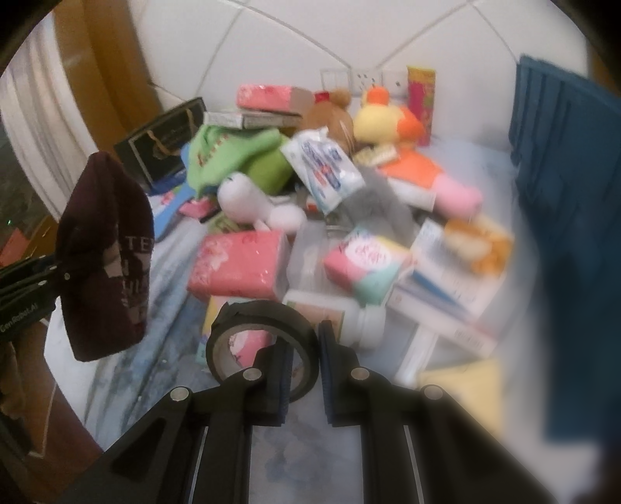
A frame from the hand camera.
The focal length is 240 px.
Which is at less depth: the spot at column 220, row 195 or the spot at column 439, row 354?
the spot at column 439, row 354

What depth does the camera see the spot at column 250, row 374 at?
around 76 millimeters

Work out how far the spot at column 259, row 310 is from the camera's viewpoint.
around 104 millimeters

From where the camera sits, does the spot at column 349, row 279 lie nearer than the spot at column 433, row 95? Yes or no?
yes

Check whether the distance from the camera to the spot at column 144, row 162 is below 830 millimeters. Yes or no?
yes

